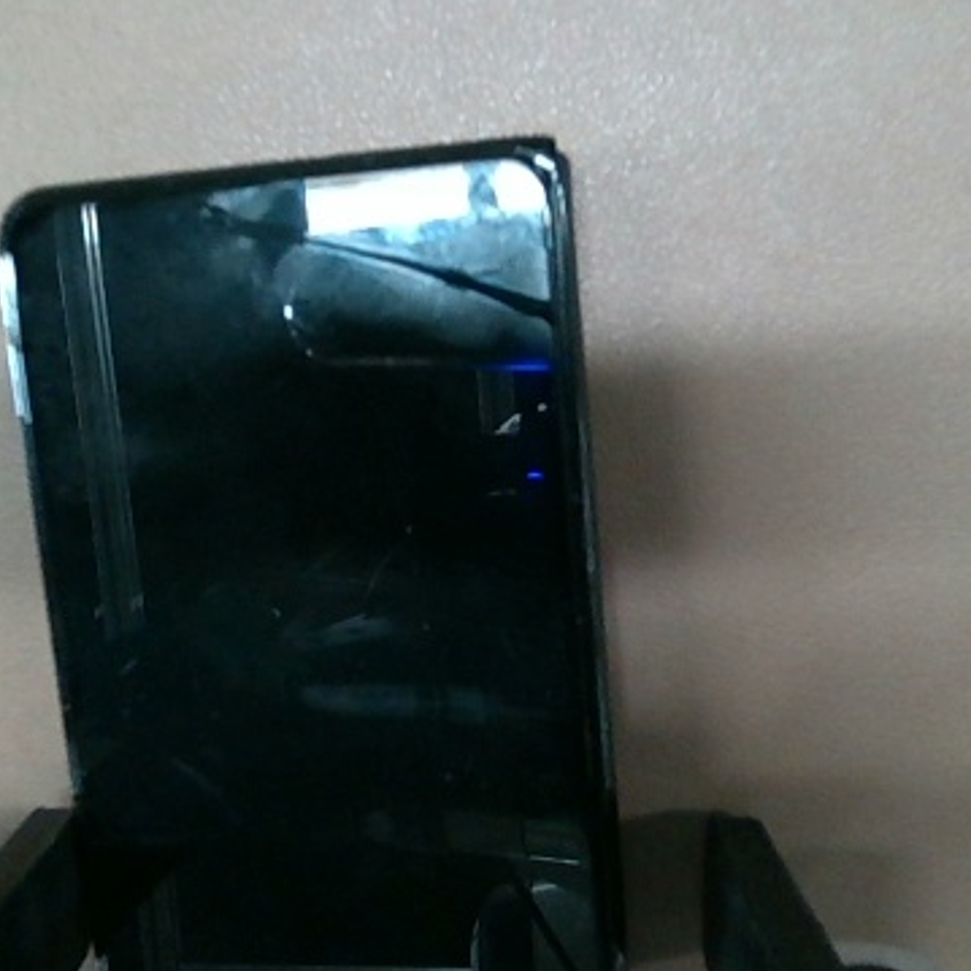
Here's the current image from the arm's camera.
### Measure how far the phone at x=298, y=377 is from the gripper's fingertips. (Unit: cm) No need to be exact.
Approximately 8 cm.

